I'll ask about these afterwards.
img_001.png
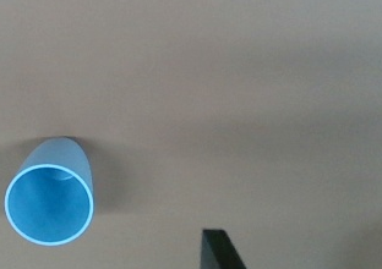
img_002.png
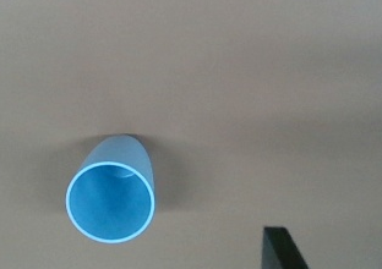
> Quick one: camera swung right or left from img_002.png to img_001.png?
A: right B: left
A
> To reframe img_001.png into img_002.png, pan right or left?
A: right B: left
B
